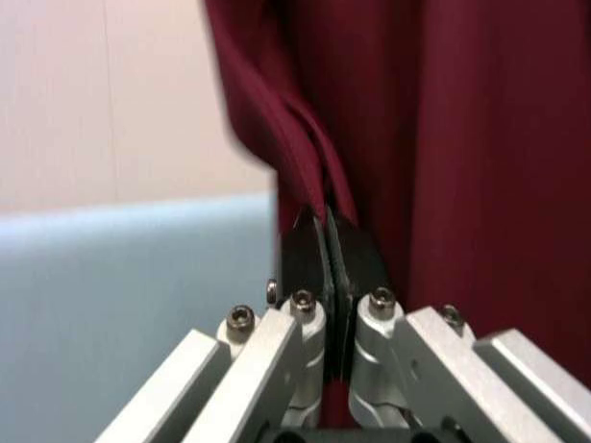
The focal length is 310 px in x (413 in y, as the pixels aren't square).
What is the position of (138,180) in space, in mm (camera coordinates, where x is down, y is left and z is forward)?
(-60, 307, 602)

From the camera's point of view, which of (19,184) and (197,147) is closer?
(19,184)

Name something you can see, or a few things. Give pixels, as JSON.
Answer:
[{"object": "red cloth", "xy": [465, 137]}]

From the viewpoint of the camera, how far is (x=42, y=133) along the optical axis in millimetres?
497

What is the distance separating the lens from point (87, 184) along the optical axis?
543 mm

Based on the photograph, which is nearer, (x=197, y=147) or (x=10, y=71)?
(x=10, y=71)

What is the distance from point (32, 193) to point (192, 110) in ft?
1.00

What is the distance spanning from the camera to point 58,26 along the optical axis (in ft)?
1.65

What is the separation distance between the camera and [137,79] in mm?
590

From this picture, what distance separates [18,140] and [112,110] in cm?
14.4

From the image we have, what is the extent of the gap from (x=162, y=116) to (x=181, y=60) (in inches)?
3.90

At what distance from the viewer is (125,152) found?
0.58 m

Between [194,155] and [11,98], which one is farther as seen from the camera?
[194,155]

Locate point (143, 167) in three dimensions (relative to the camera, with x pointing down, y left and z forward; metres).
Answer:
(-0.079, 0.299, 0.606)

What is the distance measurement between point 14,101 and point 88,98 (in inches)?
3.94

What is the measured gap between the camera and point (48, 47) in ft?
1.63

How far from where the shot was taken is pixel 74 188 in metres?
0.53

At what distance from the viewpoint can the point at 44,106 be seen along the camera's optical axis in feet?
1.63
